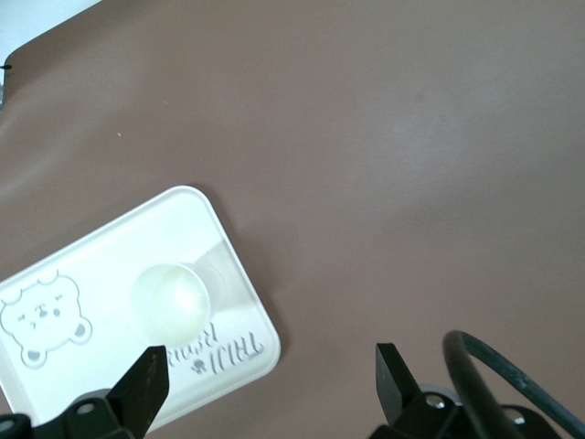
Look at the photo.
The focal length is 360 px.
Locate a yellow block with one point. Yellow block not found.
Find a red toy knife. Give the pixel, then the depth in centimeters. No red toy knife in view.
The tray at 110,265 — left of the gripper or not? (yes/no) Yes.
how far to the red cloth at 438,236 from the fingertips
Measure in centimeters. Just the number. Not in view.
